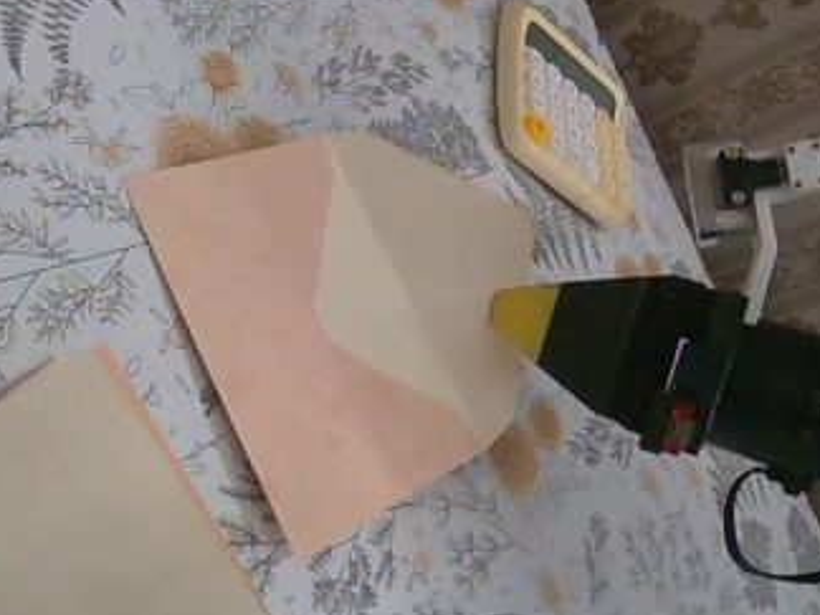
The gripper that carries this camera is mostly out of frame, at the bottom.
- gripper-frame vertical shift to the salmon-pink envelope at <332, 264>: Down 5.4 inches
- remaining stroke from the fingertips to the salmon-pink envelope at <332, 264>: 12.9 inches
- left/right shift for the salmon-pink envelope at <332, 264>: Left 0.6 inches
